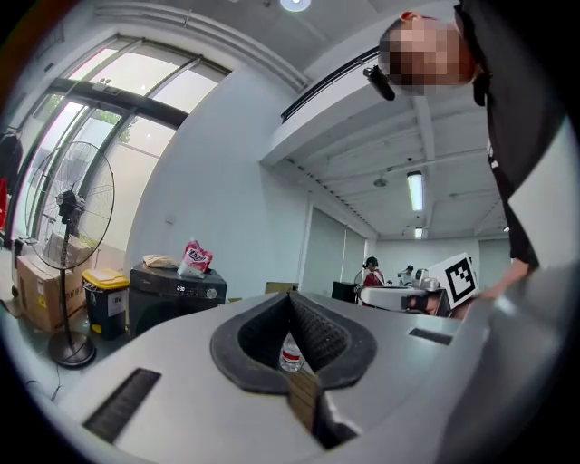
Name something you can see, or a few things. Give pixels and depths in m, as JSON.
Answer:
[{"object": "pink bag", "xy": [194, 257], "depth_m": 0.793}, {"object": "dial", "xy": [211, 293], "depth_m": 0.733}]

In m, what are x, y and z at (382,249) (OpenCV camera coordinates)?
(3.880, 0.844, 4.961)

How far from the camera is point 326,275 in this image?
306.3 centimetres

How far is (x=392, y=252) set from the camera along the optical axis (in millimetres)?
4638

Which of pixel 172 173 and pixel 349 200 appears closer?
pixel 172 173

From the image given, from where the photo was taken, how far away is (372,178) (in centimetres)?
211.4

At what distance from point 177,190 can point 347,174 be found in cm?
249.6

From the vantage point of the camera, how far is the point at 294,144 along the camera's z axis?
1476 mm

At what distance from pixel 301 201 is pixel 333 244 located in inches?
59.72

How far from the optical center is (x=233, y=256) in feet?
5.224

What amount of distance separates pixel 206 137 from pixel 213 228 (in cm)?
117.4

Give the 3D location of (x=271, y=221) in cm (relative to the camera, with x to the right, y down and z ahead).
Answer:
(-25.4, -11.3, 198.2)

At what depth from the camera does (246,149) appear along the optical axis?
1.751 metres

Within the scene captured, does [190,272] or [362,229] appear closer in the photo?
[190,272]

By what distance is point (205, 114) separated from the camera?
1336 millimetres

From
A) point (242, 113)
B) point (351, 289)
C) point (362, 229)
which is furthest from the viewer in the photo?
point (362, 229)

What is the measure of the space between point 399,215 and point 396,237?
6.373 ft

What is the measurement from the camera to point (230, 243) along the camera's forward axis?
5.193ft
